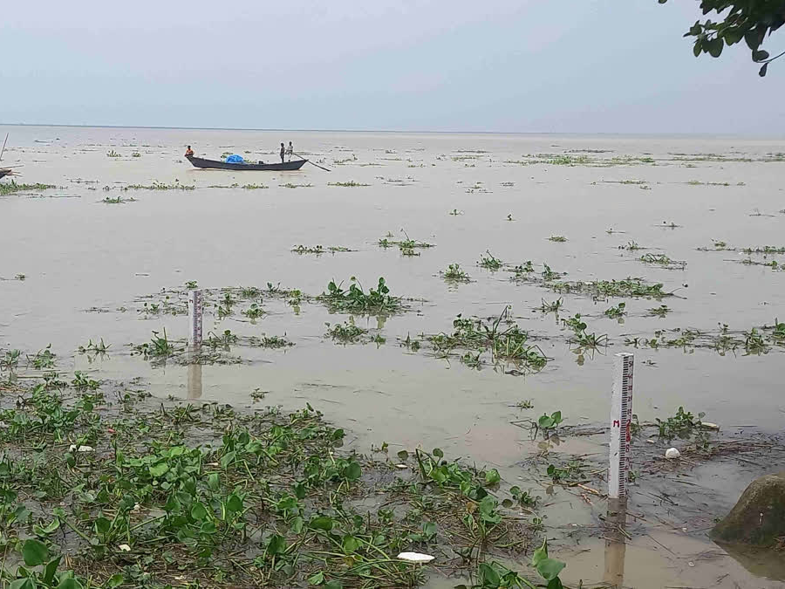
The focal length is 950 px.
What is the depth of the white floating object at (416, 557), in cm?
477.7
